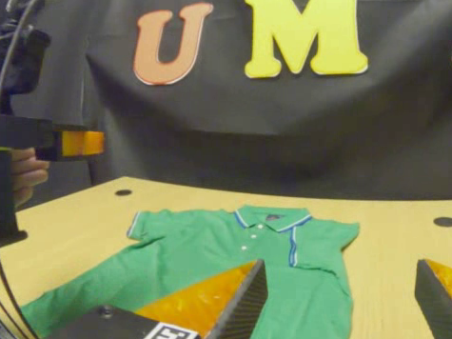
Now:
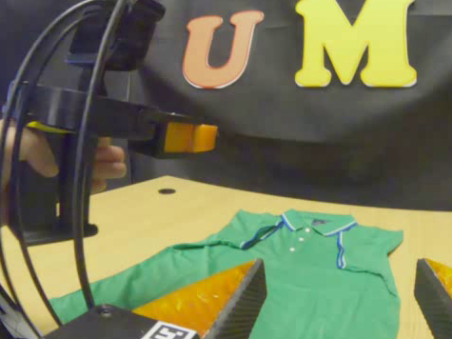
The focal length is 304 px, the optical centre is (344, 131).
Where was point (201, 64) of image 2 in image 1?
[151, 60]
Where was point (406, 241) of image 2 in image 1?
[362, 234]
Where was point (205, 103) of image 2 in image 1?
[156, 100]
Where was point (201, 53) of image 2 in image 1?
[151, 49]
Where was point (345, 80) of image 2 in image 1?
[295, 69]
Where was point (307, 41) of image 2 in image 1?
[256, 31]
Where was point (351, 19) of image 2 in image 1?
[300, 7]
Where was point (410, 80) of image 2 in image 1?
[361, 67]
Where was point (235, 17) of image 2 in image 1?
[185, 11]
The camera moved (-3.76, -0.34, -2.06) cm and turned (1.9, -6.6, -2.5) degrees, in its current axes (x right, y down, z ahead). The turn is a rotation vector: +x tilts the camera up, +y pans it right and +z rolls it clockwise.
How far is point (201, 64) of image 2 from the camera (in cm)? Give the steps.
In image 1: (151, 60)
Lens distortion: too large to triangulate
Depth by eye ≈ 93.6 cm
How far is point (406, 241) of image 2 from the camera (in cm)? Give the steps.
In image 1: (362, 234)
Lens distortion: too large to triangulate
Depth by eye ≈ 57.3 cm
